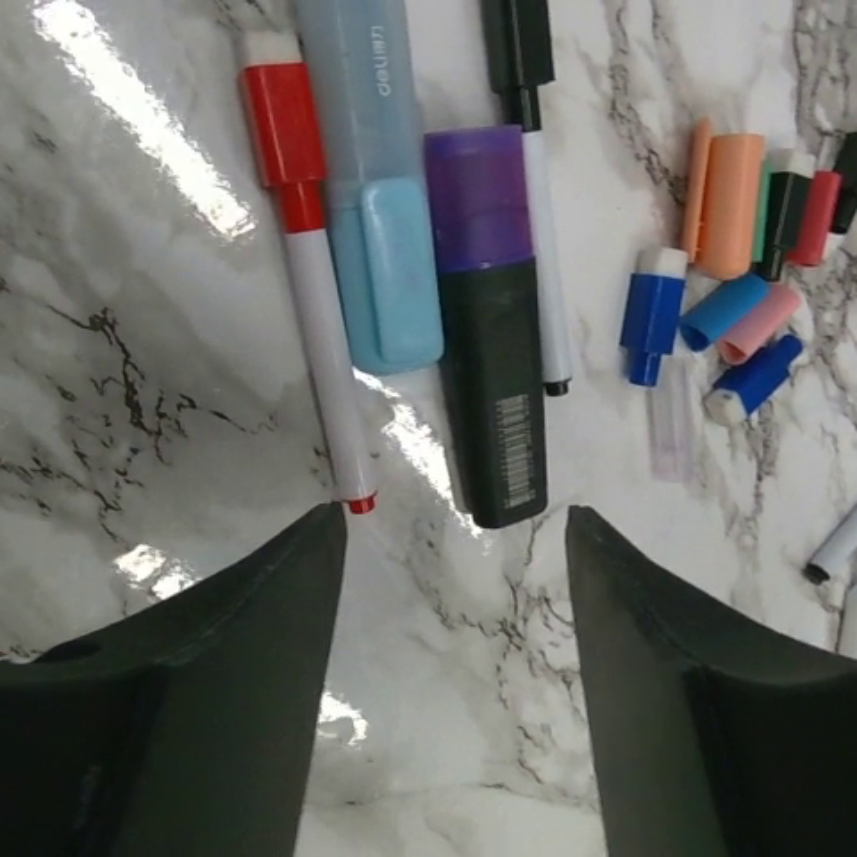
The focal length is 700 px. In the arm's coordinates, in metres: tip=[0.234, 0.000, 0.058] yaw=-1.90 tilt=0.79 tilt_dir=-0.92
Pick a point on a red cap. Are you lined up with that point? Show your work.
Red cap: at (275, 75)
Spot straight below the gripper: (377, 469)
Error right in the picture: about -0.024 m
Error up in the picture: about 0.091 m
Picture right, in the arm's axes = (cos(yaw), sin(yaw)) = (cos(-1.90), sin(-1.90)) = (-0.323, -0.946)
Picture up, in the arm's axes = (-sin(yaw), cos(yaw)) = (0.946, -0.323)
Move = error right * picture right + error up * picture up = -0.024 * (-0.323, -0.946) + 0.091 * (0.946, -0.323) = (0.094, -0.007) m
New position = tip + move = (0.234, 0.000) + (0.094, -0.007) = (0.328, -0.007) m
Length of the move = sqrt(0.094^2 + (-0.007)^2) = 0.094 m
Lined up (within 0.02 m)? 0.094 >= 0.02, so no
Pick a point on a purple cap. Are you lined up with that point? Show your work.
Purple cap: at (477, 186)
Spot straight below the gripper: (377, 469)
Error right in the picture: about 0.021 m
Error up in the picture: about 0.072 m
Picture right, in the arm's axes = (cos(yaw), sin(yaw)) = (cos(-1.90), sin(-1.90)) = (-0.323, -0.946)
Picture up, in the arm's axes = (-sin(yaw), cos(yaw)) = (0.946, -0.323)
Move = error right * picture right + error up * picture up = 0.021 * (-0.323, -0.946) + 0.072 * (0.946, -0.323) = (0.061, -0.043) m
New position = tip + move = (0.234, 0.000) + (0.061, -0.043) = (0.295, -0.043) m
Length of the move = sqrt(0.061^2 + (-0.043)^2) = 0.075 m
Lined up (within 0.02 m)? 0.075 >= 0.02, so no
